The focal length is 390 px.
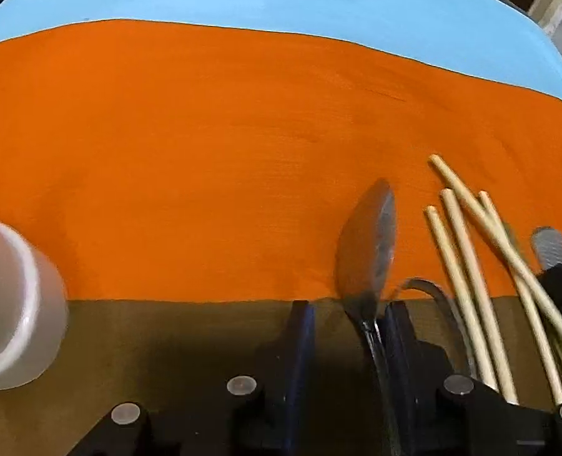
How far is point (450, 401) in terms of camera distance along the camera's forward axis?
70 millimetres

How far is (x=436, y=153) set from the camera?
178mm

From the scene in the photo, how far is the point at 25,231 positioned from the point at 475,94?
0.830 feet

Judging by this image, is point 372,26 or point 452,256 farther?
point 372,26

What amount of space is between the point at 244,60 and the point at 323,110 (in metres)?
0.050

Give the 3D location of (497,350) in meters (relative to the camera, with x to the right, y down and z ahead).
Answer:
(0.082, 0.049, 0.127)

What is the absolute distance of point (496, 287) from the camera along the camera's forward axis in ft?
0.481

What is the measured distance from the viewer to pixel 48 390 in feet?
0.356

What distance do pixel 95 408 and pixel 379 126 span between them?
0.562 ft

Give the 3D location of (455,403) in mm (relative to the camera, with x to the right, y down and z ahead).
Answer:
(35, 37, 69)

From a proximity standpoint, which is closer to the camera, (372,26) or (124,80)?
(124,80)

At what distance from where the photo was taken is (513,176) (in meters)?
0.182

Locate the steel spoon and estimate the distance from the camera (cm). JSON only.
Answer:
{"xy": [369, 248], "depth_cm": 13.0}

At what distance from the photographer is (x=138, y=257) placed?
5.31 inches

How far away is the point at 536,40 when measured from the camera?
28.2cm

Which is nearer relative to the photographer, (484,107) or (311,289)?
(311,289)

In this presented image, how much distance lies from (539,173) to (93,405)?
0.813 feet

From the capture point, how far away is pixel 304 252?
0.473 ft
